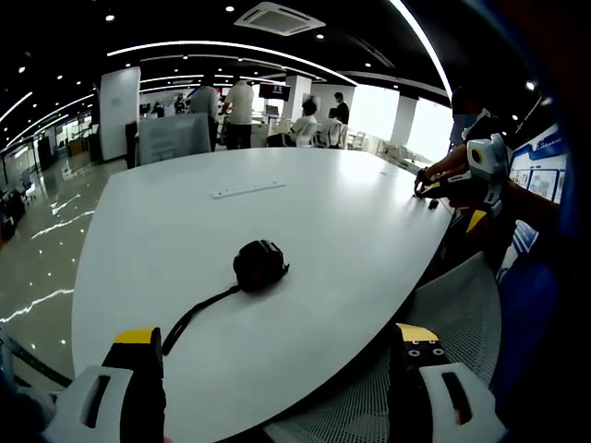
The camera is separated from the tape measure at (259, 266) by 0.311 m.
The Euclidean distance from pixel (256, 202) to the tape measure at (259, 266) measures 0.323 m.
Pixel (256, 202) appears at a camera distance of 0.594 m.
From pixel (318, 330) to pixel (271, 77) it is 8.030 m.
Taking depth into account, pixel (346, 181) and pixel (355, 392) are 0.852 m apart.
